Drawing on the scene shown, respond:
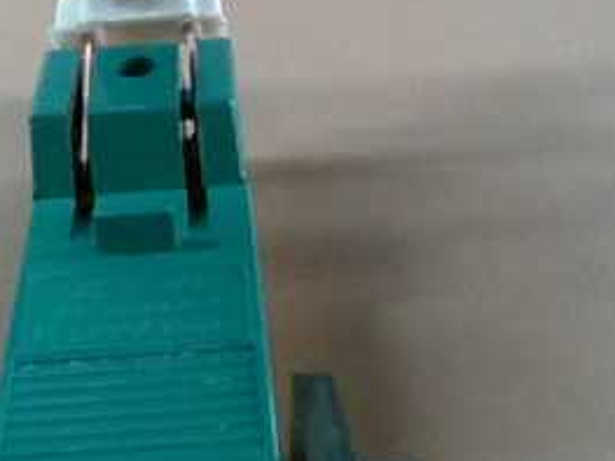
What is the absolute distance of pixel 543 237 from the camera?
213 mm

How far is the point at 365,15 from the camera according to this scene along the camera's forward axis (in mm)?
301

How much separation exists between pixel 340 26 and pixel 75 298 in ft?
0.55

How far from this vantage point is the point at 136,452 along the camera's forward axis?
0.433 ft

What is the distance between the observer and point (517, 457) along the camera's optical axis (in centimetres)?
16.9

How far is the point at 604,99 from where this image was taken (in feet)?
0.84

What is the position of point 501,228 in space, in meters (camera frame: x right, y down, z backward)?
(0.044, -0.001, -0.216)

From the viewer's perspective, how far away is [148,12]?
0.638 ft

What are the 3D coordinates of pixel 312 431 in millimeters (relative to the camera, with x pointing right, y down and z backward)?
(0, 30, -144)

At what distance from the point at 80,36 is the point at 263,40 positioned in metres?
0.10

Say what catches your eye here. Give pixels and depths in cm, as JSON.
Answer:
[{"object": "switch", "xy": [139, 328], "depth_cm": 14.9}]

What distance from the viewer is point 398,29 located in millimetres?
293

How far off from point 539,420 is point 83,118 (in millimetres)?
103

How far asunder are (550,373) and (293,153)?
0.09 meters

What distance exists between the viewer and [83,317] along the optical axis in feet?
0.49

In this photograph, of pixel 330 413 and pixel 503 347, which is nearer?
pixel 330 413

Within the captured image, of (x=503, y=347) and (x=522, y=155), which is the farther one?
(x=522, y=155)

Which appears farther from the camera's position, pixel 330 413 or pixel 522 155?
pixel 522 155
